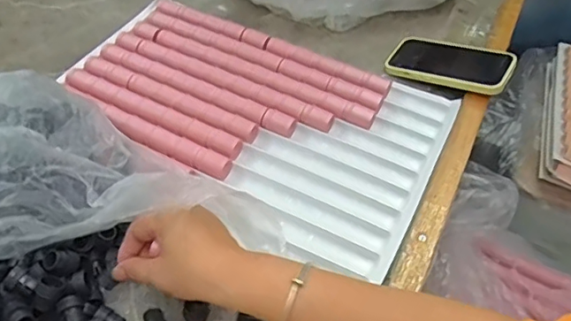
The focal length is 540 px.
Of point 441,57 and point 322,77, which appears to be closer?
point 322,77

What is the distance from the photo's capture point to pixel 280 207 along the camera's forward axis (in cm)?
54.6

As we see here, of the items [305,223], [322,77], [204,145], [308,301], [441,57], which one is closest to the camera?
[308,301]

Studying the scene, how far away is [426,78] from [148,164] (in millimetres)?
367

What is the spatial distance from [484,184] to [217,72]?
41.1cm

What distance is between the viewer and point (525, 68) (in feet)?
3.34

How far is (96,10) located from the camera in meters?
0.78

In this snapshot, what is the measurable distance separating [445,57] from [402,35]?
10.8 cm

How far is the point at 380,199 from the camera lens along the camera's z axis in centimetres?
56.2

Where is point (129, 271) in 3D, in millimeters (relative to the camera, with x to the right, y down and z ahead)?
(-127, 90, 437)

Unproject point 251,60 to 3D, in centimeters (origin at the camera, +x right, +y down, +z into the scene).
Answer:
(-4.3, -12.7, 68.2)

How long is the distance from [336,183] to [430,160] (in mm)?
109

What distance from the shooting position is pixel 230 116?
61.4cm

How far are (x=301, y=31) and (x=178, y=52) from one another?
0.19 m

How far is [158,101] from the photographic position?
627 millimetres

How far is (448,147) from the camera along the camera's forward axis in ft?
1.96

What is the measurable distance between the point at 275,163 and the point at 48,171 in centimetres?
25.1

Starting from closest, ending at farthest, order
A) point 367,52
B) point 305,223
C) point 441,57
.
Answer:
1. point 305,223
2. point 367,52
3. point 441,57

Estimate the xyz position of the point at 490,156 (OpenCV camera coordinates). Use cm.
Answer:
(33.3, -0.6, 87.6)

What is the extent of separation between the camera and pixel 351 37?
75.5 cm

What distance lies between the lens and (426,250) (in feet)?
1.67

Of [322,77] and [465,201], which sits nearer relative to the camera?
[322,77]

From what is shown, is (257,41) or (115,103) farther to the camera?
(257,41)
